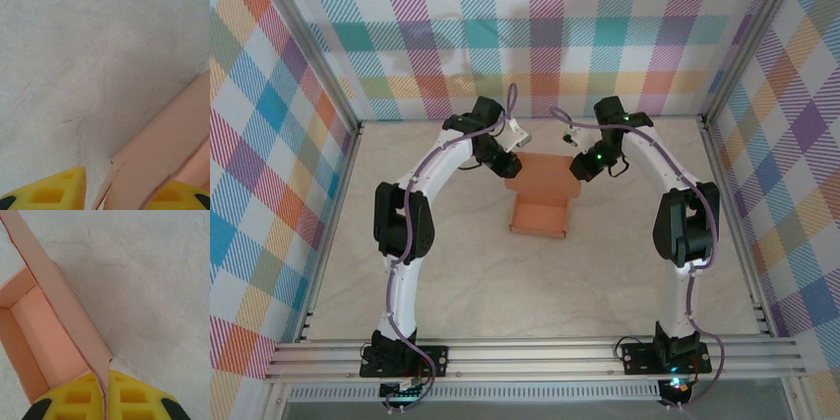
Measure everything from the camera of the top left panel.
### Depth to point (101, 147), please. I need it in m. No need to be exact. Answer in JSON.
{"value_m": 0.21}

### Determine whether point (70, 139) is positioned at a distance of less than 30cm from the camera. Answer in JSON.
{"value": true}

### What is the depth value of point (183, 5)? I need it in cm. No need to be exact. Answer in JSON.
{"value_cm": 24}

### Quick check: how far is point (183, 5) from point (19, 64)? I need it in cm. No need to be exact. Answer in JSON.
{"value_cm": 21}

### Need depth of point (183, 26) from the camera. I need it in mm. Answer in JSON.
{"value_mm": 234}

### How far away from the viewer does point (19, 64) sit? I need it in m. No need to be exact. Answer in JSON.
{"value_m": 0.20}

